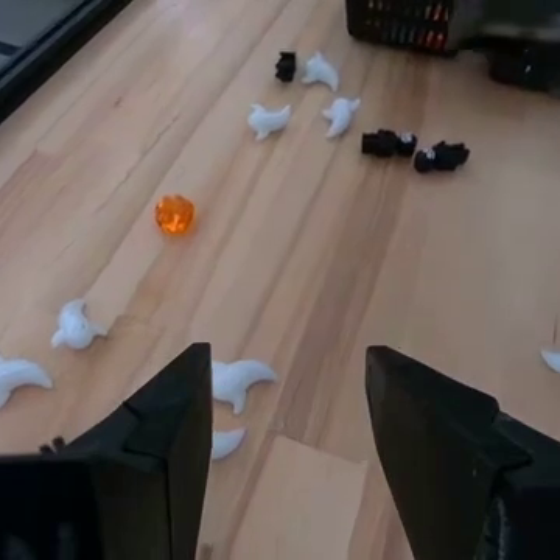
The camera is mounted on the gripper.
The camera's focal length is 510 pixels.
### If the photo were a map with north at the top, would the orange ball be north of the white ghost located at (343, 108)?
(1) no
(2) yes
1

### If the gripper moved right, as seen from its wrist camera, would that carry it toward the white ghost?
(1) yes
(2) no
1

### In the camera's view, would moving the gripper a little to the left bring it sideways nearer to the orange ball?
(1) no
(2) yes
2

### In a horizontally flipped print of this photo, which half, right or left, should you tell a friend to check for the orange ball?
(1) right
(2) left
1

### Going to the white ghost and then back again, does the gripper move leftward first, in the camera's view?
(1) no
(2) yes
1

